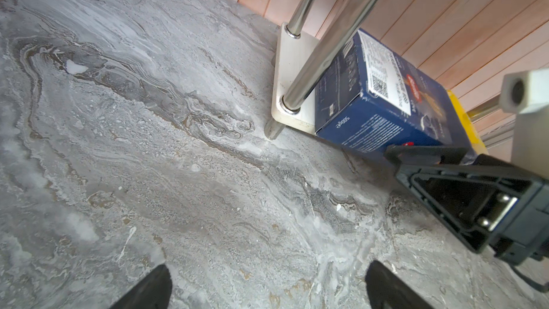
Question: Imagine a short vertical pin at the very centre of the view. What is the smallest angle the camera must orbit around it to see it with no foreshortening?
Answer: 52°

